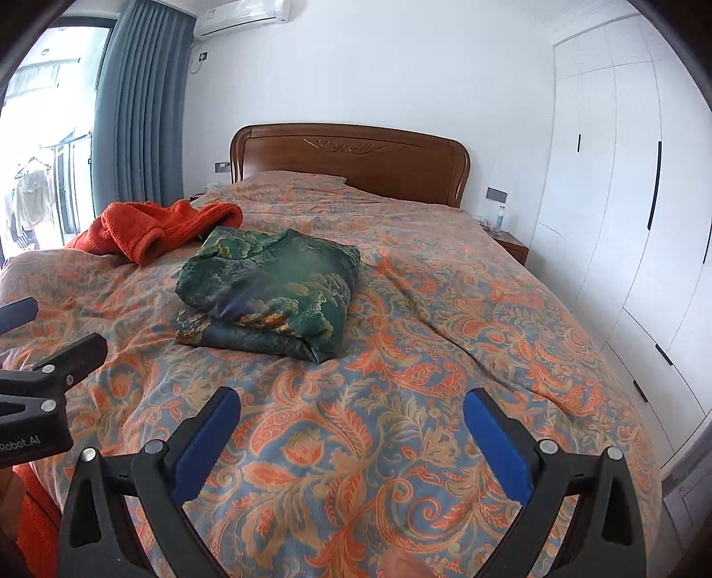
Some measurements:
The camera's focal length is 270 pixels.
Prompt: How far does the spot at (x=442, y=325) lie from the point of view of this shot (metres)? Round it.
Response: It's about 0.48 metres away.

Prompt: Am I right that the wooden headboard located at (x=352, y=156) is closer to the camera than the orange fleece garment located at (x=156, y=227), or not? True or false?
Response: False

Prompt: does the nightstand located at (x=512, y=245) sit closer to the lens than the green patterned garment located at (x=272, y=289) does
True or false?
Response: False

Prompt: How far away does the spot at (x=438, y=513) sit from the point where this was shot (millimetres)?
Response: About 183 millimetres.

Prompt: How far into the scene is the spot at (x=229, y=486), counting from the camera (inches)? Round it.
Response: 7 inches.

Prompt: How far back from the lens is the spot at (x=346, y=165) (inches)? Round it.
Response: It's about 68 inches away.

